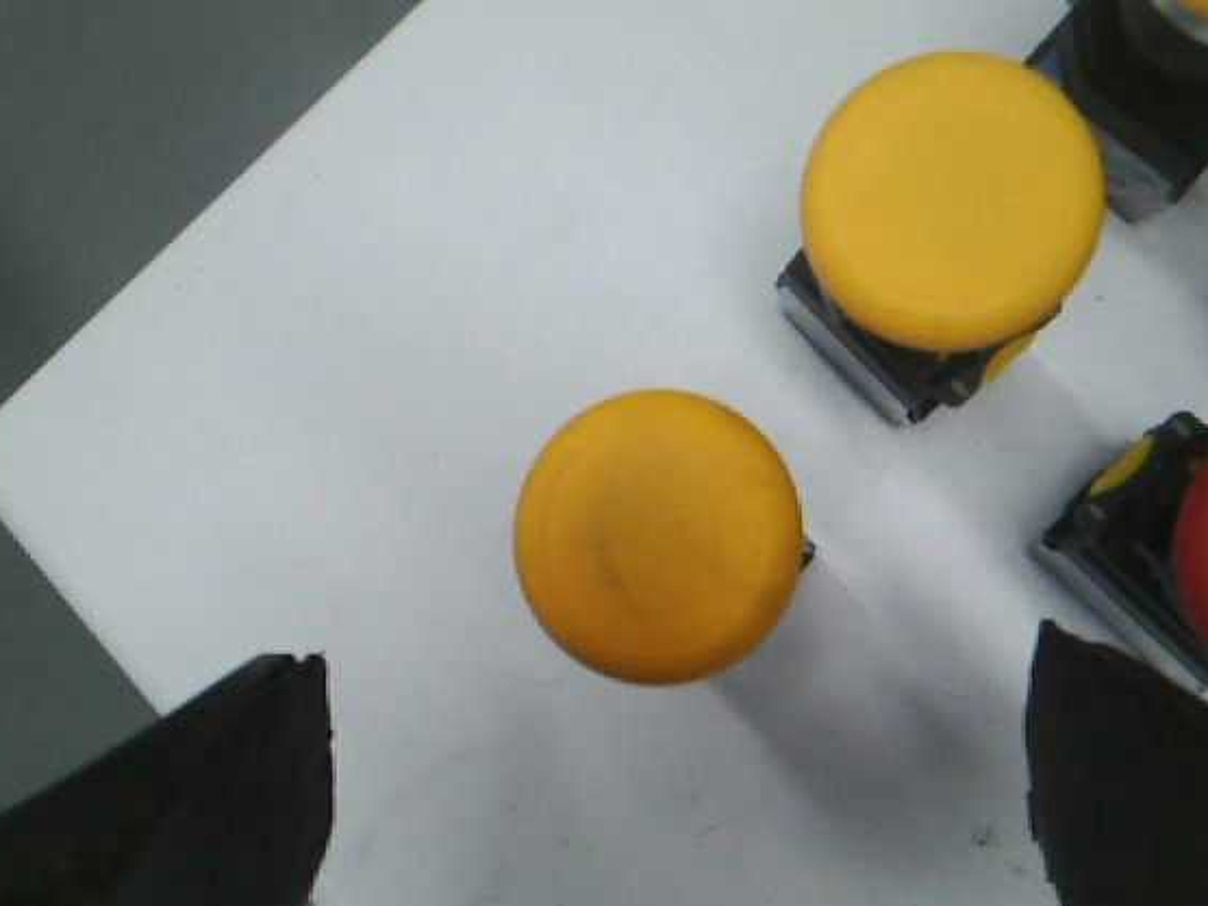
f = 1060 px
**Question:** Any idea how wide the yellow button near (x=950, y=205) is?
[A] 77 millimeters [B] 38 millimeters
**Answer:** B

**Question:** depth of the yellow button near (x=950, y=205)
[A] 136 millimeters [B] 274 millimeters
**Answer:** A

